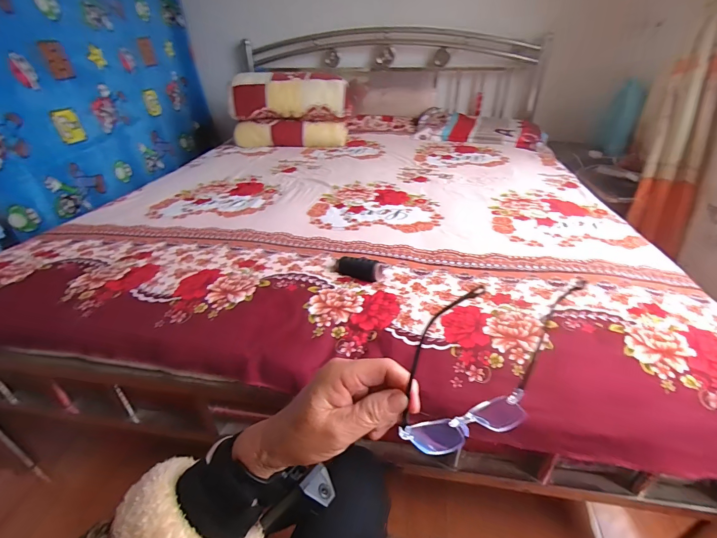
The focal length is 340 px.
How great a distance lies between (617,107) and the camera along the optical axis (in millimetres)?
1710

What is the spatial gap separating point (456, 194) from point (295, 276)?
2.462 feet

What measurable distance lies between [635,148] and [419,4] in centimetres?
135.4

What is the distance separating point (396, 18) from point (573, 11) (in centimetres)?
91.3

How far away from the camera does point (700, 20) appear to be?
128.5 centimetres

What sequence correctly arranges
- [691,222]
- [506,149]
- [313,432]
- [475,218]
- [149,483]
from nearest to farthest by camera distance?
[313,432] → [149,483] → [475,218] → [691,222] → [506,149]

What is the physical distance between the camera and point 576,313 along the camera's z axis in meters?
0.667

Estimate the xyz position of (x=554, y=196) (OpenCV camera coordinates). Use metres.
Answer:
(0.694, -0.255, 1.219)

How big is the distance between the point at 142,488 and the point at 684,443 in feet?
2.276

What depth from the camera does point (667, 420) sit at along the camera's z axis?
522mm

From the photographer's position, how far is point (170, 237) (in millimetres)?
990

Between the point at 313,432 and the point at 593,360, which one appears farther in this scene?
the point at 593,360

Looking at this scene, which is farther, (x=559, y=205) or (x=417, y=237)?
(x=559, y=205)

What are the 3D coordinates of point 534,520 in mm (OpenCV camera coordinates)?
(481, 689, 945)

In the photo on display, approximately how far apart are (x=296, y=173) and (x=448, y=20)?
4.250ft

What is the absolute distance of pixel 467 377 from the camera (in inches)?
23.04

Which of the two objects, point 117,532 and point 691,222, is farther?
point 691,222

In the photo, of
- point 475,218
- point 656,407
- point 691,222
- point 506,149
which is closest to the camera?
point 656,407

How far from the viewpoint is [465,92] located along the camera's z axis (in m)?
2.079

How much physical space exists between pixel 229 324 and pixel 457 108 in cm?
202.3

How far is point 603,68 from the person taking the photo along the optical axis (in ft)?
6.115

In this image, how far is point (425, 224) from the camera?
1.046m

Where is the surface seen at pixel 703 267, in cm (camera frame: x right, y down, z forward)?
(133.0, -0.5, 132.9)
